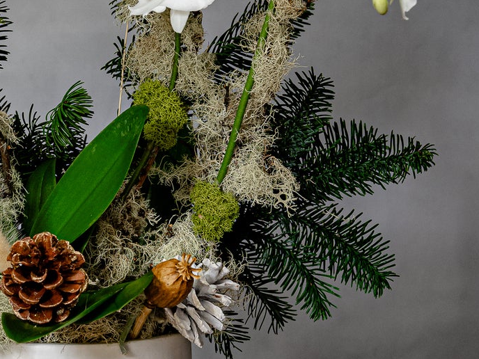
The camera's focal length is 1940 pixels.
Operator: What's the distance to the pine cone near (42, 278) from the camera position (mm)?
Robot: 1141 millimeters
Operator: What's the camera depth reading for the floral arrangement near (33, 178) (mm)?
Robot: 1245 millimeters
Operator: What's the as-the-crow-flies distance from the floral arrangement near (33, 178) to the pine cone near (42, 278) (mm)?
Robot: 121 millimeters
